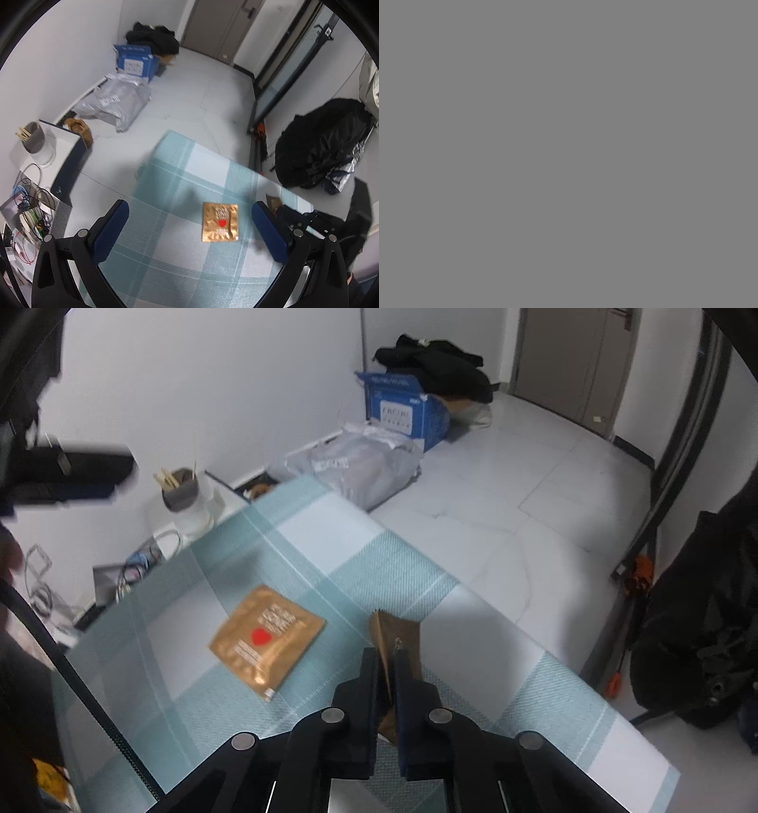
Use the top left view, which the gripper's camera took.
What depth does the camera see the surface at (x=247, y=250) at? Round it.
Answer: around 20 centimetres
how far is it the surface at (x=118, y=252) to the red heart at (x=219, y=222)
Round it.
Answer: around 16 centimetres
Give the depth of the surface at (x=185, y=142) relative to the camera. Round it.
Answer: around 27 centimetres
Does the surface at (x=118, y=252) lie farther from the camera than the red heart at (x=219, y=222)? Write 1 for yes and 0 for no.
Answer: 0
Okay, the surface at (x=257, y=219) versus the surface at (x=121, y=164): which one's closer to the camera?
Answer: the surface at (x=257, y=219)
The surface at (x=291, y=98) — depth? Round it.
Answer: around 73 centimetres
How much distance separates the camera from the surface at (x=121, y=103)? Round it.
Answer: around 66 centimetres
